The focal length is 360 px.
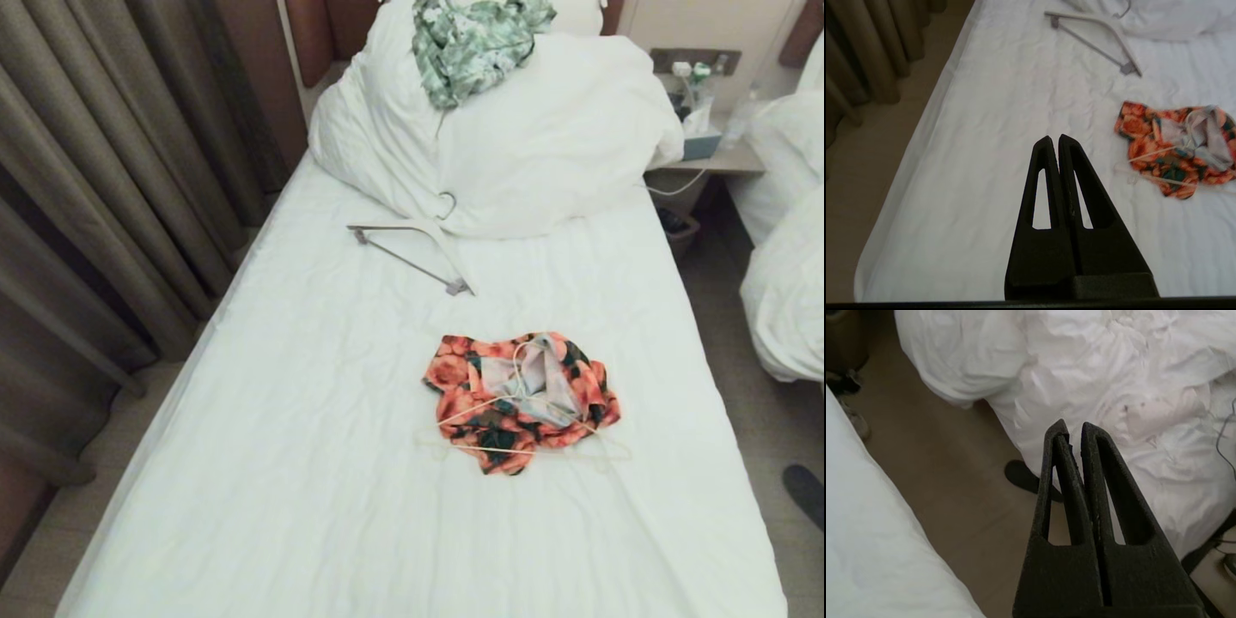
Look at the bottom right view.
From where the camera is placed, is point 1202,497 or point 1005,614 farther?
point 1005,614

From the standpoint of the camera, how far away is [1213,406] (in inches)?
40.42

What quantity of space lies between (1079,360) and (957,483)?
2.467ft

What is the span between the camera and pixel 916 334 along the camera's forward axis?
1.183m

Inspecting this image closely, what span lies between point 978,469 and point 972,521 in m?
0.230

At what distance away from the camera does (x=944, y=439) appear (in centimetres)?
153.2

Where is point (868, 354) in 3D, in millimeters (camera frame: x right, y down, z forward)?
(-753, -510, 1687)

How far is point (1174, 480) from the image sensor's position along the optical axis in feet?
2.883

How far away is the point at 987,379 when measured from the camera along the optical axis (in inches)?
42.30

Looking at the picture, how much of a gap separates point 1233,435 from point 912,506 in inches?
43.43

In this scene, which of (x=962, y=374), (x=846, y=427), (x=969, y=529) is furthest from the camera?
(x=969, y=529)

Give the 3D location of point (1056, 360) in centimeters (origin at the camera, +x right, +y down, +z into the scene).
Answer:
(6.6, -26.3, 89.6)

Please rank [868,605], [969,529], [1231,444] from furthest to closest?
[969,529]
[1231,444]
[868,605]

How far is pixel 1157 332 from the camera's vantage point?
1.062 m

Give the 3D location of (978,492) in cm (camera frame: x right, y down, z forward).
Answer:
(-20.4, 10.9, 142.7)

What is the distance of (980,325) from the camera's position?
1.050m

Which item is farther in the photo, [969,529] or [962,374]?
[969,529]

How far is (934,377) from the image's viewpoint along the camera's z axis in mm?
1226

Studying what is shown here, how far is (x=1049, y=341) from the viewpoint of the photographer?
0.909 metres

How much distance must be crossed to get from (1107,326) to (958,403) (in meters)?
0.593

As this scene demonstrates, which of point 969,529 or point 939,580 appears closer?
point 939,580

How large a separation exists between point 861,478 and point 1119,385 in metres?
0.645

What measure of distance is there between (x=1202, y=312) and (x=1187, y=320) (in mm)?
83
